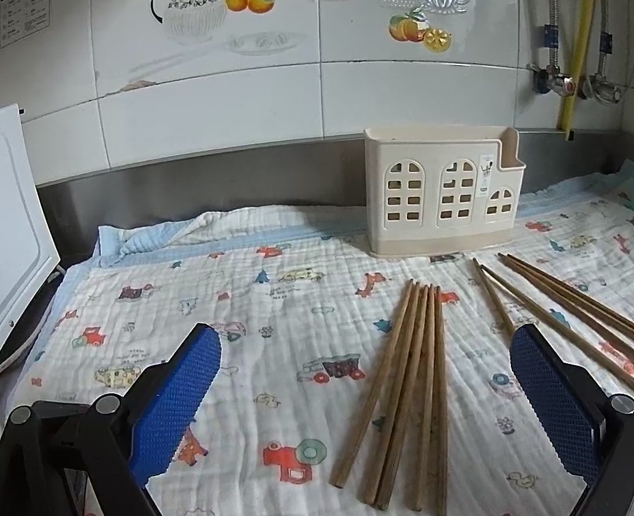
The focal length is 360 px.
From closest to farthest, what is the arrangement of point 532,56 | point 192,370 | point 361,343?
point 192,370
point 361,343
point 532,56

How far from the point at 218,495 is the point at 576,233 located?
527 mm

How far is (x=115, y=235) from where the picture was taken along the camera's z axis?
48.1 cm

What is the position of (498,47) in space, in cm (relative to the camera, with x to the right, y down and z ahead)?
(28.4, -33.5, 45.3)

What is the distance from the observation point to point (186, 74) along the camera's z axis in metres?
0.43

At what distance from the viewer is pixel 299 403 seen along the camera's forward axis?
263 millimetres

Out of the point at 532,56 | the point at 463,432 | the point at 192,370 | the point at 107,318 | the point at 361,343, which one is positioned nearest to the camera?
the point at 192,370

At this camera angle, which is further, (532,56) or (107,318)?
(532,56)

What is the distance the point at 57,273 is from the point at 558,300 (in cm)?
65.5

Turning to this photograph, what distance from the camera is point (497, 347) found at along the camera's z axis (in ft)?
0.93

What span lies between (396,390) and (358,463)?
0.222 ft

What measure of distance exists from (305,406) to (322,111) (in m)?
0.39

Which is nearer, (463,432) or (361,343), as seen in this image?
(463,432)

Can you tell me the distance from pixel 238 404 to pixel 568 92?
0.61 m

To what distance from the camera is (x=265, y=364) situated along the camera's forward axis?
300 millimetres

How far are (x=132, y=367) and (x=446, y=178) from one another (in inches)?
14.79

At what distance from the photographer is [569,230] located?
0.43m

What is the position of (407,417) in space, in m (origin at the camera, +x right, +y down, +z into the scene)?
(0.063, 0.118, 0.242)

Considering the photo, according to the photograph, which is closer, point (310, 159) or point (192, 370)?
point (192, 370)

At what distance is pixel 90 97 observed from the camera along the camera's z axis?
41.6 centimetres

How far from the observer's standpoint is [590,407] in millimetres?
60

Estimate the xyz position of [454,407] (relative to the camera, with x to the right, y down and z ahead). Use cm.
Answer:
(10.0, 11.5, 24.3)

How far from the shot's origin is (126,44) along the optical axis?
389 millimetres
